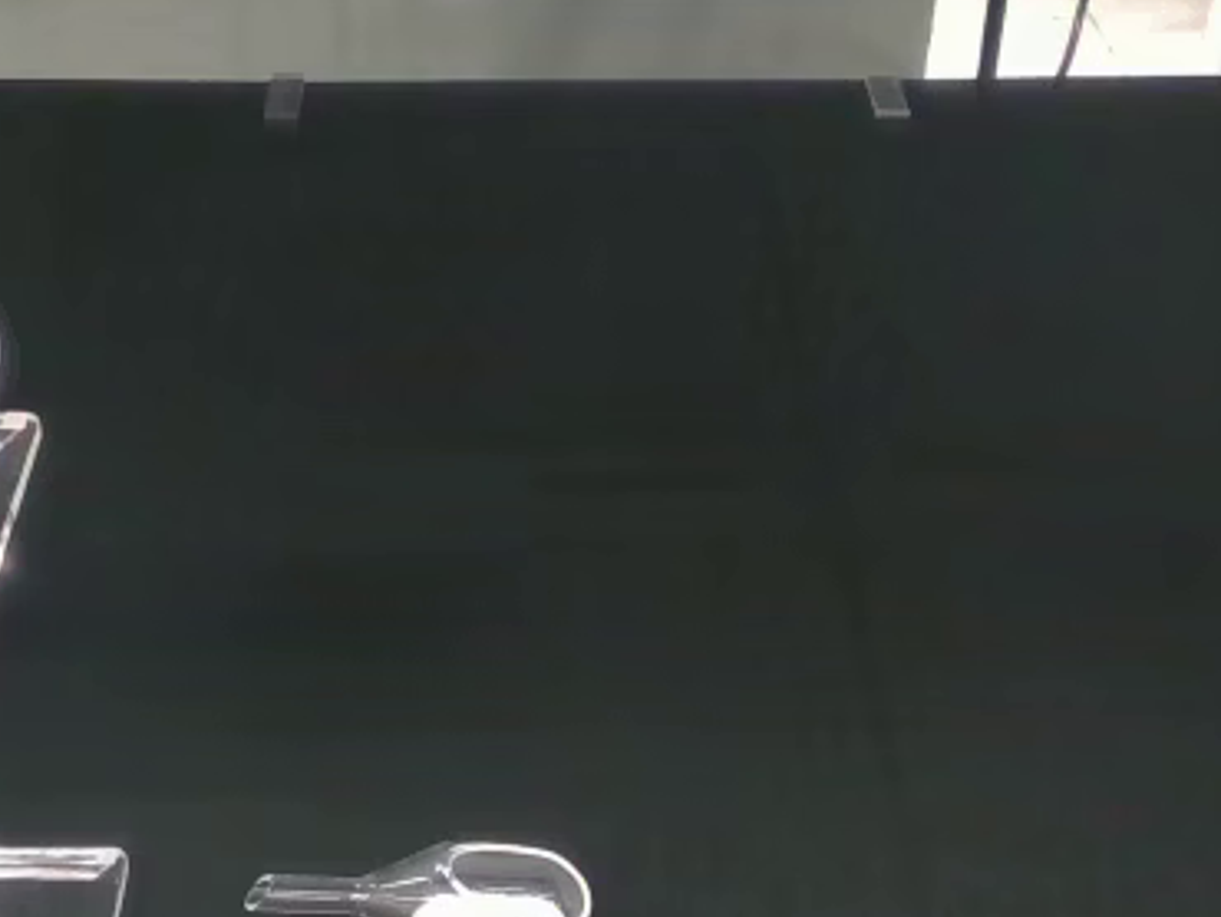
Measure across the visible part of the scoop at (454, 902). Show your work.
Real span ≈ 10.8 cm
Endpoints: (245, 902), (589, 902)
Span in the image = 589 − 245 = 344 px
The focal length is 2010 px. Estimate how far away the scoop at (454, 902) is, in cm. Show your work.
Distance from the camera = focal length × real span / span in the image = 2010 × 10.8 / 344 = 63.1 cm
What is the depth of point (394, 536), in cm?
77.3
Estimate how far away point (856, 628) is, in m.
0.737
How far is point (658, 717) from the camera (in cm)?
69.9
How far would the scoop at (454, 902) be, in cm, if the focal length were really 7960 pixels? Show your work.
Distance from the camera = focal length × real span / span in the image = 7960 × 10.8 / 344 = 249.9 cm
